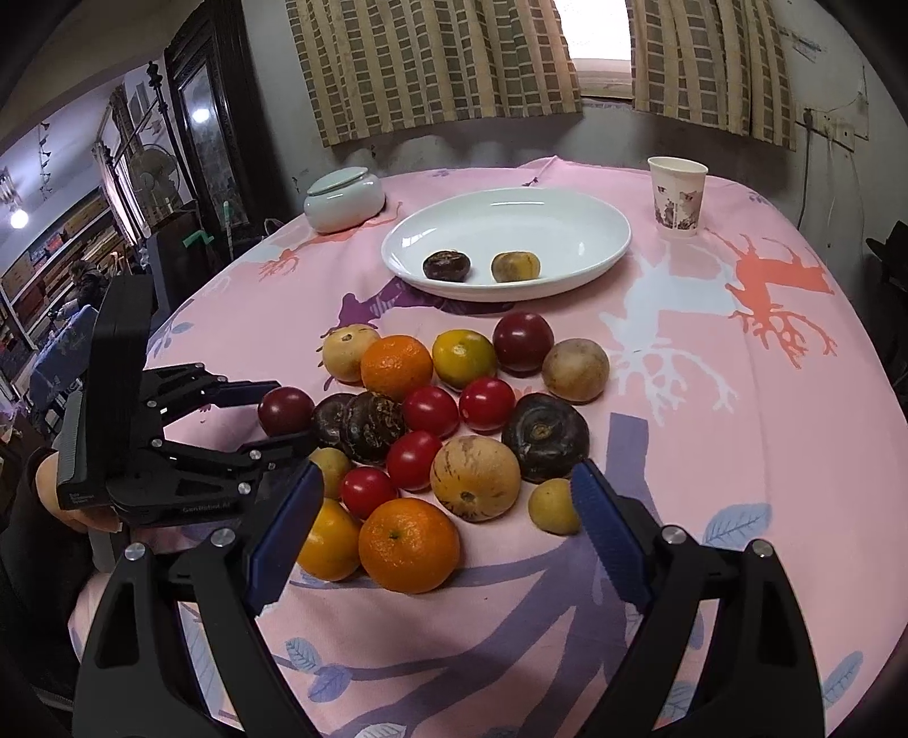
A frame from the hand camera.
Keeping the white jar visible while masking the paper cup, from which side of the image should a card slide in: right or left? Answer: Right
Scrolling through this picture from its upper end, which of the yellow-brown round fruit at pixel (x=474, y=477) or the paper cup do you come across first? Answer: The paper cup
If I tell someone standing where the camera is to look right of the yellow-brown round fruit at pixel (x=474, y=477) to find the paper cup, is that correct advice? Answer: Yes
